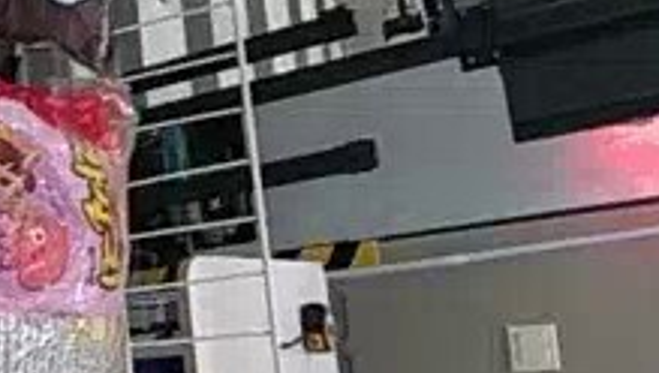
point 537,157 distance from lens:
1.46 meters
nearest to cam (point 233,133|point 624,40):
point 624,40
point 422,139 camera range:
1.52 meters
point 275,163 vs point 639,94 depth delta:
0.29 meters
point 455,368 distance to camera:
1.86 meters
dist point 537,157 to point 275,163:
0.56 meters
